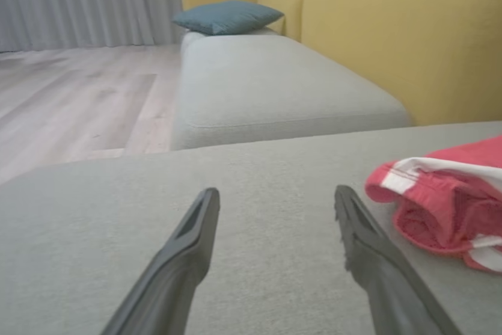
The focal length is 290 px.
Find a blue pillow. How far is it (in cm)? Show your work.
Position in the image: (233, 17)
Edge pixels: (174, 22), (282, 13)
Span in pixels = sqrt((282 - 174)^2 + (22 - 13)^2) = 108 px
True span: about 63.0 cm
Distance from the camera = focal length * true span / span in pixels = 290 * 63.0 / 108 = 169.2 cm
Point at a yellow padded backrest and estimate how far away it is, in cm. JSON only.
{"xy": [449, 21], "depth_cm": 61.2}
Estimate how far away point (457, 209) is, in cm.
22.9
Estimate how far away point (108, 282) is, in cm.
23.1
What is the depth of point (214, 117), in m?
0.61
